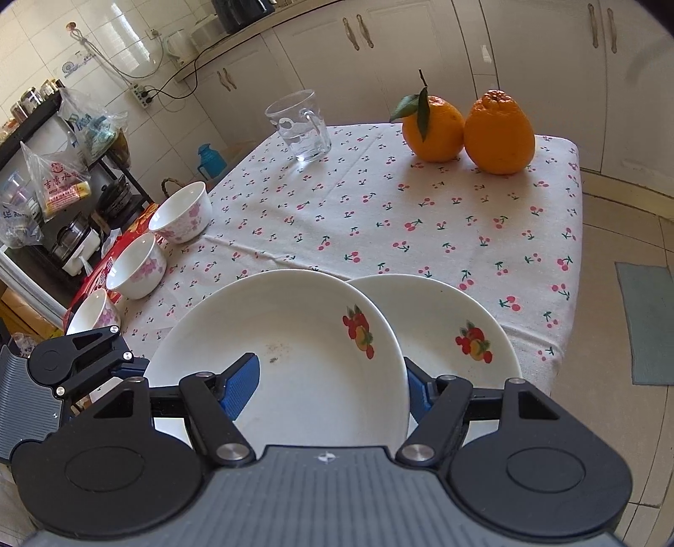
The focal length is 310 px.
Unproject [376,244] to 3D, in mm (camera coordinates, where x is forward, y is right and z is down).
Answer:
(300, 49, -43)

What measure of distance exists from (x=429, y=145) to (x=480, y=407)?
312mm

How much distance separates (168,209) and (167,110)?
155.8 centimetres

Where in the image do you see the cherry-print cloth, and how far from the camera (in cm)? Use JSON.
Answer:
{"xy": [378, 211], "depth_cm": 32.9}

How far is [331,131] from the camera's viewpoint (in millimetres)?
503

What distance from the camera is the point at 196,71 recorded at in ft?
4.500

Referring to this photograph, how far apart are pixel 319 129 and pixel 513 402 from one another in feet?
1.460

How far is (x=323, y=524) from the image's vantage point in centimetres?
3.9

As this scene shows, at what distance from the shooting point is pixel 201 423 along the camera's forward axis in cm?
6.5

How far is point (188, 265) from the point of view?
414mm

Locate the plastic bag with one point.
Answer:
(57, 179)

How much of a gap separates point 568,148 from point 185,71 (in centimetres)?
189.8

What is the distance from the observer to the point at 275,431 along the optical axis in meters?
0.154

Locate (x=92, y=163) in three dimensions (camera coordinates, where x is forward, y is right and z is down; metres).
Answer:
(1.023, -1.035, -0.557)

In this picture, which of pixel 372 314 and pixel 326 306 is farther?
pixel 326 306

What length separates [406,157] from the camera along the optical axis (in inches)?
14.66

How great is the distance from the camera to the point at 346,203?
35.9cm

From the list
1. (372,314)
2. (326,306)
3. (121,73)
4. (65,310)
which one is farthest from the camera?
(121,73)

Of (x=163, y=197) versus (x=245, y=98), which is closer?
(x=245, y=98)
